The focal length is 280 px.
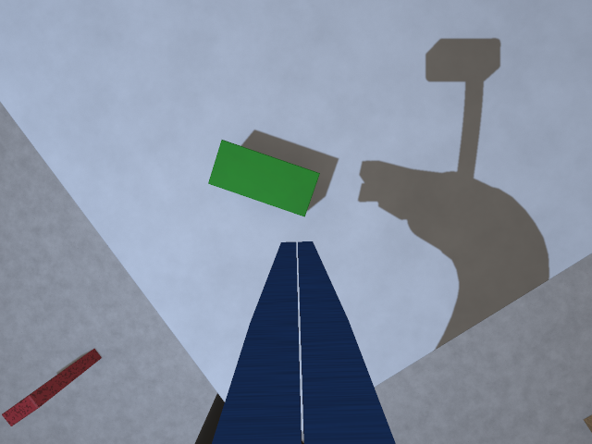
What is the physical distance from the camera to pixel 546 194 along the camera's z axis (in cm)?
33.6

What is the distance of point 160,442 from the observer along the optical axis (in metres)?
1.393

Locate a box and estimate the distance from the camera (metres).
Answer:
[264, 178], 0.281 metres

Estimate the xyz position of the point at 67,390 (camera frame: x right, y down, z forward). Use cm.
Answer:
(-113.4, 83.6, 138.5)

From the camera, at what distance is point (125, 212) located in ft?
1.167

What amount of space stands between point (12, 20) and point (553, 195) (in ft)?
2.254

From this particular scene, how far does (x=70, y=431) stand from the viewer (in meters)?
1.404

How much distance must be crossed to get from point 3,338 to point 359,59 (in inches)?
78.17

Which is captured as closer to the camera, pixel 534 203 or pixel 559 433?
pixel 534 203

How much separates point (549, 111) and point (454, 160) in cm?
12.1

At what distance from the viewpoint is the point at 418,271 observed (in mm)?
350

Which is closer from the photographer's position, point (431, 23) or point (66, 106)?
point (431, 23)

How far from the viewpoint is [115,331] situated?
4.422 ft

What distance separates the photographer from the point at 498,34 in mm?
322

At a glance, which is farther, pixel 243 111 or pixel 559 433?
pixel 559 433

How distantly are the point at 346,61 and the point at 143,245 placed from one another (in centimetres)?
33.8

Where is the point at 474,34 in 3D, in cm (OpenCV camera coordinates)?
(20.6, -21.6, 32.3)

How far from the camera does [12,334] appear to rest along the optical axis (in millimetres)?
1367
